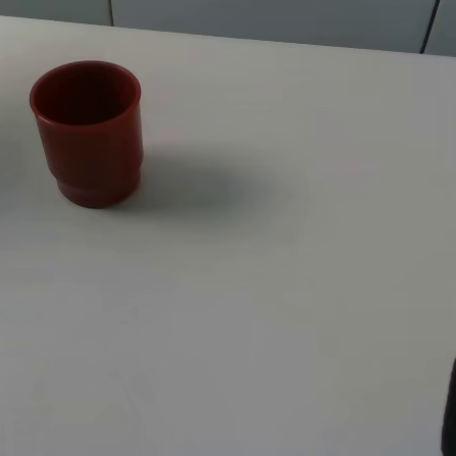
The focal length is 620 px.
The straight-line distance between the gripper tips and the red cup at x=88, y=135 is 11.6 inches.
